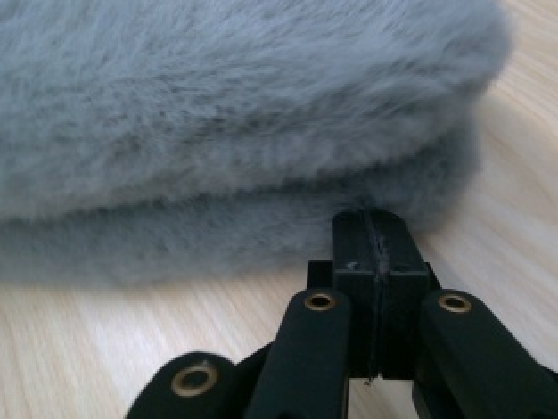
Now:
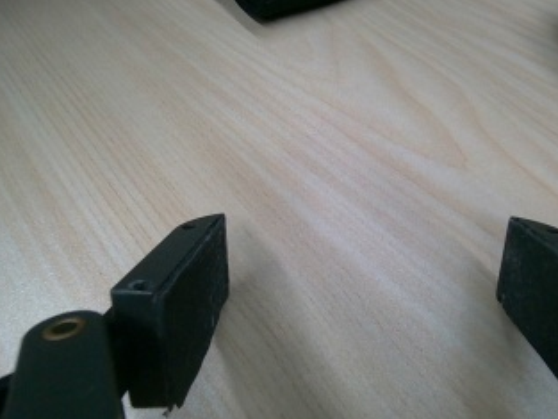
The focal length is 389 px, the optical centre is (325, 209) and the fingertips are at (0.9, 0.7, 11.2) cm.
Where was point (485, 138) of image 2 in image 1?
out of view
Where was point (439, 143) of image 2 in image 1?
[526, 190]
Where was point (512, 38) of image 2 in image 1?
out of view
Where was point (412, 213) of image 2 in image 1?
[497, 268]
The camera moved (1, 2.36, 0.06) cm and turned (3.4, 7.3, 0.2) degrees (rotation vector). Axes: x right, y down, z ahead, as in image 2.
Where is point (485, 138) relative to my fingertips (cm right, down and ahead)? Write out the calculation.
In image 1: out of view, so can't triangulate
Estimated depth: about 13.2 cm
Right of the camera = (x - centre x) * depth / focal length = (485 - 325) * 13.2 / 389 = 5.4 cm
Down from the camera = (y - centre y) * depth / focal length = (138 - 209) * 13.2 / 389 = -2.4 cm
Offset = (right, down, depth) - fingertips = (5.4, -2.4, 13.2) - (0.9, 0.7, 11.2) = (4.5, -3.1, 2.0) cm
If I closed now, would that point be between the fingertips? no
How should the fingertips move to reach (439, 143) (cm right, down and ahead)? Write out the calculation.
In image 1: (526, 190)
Lens distortion: small
Without the rotation = (526, 190) rotated by (-3.4, -7.3, -0.2) degrees = (467, 213)
Disparity in y = 213 - 143 = 70 px
Pixels from centre = 213 - 209 = 4 px
Depth = (focal length * move down - pixels from centre * move ahead) / disparity = (389 * 2.36 - 4 * 0.06) / 70 = (918.04 - 0.24) / 70 = 917.8 / 70 = 13.1 cm
Right of the camera = (x - centre x) * depth / focal length = (439 - 325) * 13.1 / 389 = 3.8 cm
Down from the camera = (y - centre y) * depth / focal length = (143 - 209) * 13.1 / 389 = -2.2 cm
Offset = (right, down, depth) - fingertips = (3.8, -2.2, 13.1) - (0.9, 0.7, 11.2) = (2.9, -2.9, 1.9) cm
If I closed now, would that point be between the fingertips? no
